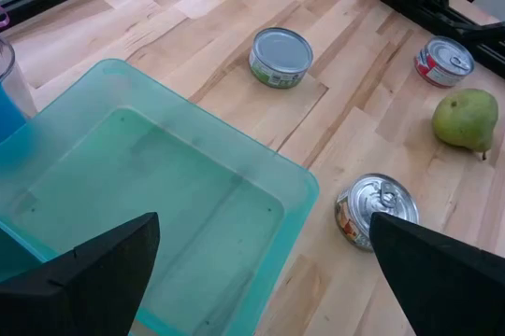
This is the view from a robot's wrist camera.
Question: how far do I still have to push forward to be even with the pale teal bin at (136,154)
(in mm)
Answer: 228

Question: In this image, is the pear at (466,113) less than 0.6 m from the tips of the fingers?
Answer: yes

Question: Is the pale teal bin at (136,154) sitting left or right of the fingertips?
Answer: left

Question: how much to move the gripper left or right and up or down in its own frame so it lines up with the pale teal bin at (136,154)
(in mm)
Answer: 127 to the left, then 43 down

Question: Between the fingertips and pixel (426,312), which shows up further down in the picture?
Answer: pixel (426,312)

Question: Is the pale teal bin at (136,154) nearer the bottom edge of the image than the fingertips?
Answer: no

